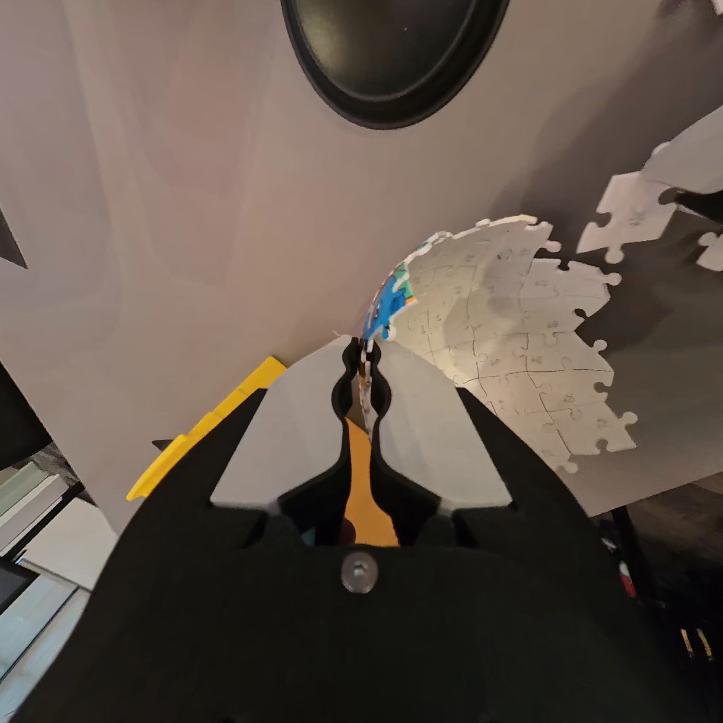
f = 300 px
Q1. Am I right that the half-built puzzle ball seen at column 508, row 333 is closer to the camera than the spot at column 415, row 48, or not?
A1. No

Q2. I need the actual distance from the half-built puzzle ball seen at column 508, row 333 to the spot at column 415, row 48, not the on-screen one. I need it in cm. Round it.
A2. About 14 cm, straight-line.

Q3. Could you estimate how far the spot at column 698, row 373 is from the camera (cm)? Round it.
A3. Maybe 17 cm.

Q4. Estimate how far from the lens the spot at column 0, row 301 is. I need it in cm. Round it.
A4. That's 34 cm.

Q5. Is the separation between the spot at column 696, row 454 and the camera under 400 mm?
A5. Yes

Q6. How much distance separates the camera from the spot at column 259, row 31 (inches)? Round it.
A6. That's 5 in.

